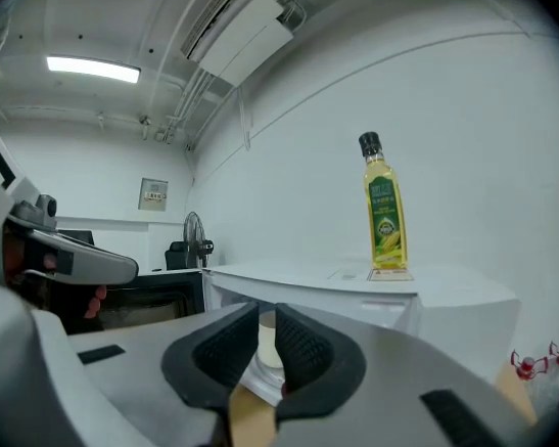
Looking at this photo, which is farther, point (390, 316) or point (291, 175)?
point (291, 175)

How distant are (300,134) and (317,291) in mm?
1153

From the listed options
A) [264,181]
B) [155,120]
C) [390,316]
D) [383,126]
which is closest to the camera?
[390,316]

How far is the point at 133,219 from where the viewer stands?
1823 millimetres

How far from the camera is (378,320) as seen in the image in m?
0.111

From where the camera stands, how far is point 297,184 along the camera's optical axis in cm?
103.6

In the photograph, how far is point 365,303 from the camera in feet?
0.394

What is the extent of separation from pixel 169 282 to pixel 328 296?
0.271 metres

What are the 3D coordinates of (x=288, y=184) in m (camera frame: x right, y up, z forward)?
(0.068, 0.280, 1.092)

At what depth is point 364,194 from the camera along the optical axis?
2.451ft

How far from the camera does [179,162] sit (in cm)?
242.8

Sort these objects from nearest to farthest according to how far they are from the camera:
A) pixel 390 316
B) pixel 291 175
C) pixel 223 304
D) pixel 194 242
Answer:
pixel 390 316, pixel 223 304, pixel 291 175, pixel 194 242

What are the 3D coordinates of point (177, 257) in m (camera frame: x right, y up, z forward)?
(-1.564, -0.522, 2.063)

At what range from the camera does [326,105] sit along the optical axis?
90.3cm

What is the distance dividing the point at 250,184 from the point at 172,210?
1.815 metres

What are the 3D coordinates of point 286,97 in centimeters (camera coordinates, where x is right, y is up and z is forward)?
(7.8, 113.1, 116.6)

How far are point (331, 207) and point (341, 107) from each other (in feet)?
2.159

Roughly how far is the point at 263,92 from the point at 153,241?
2639 mm

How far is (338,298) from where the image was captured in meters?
0.135

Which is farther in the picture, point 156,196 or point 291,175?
point 156,196

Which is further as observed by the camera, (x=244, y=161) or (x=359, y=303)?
(x=244, y=161)

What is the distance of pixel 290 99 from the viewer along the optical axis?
112.8 centimetres

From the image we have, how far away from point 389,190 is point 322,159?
82.7 centimetres
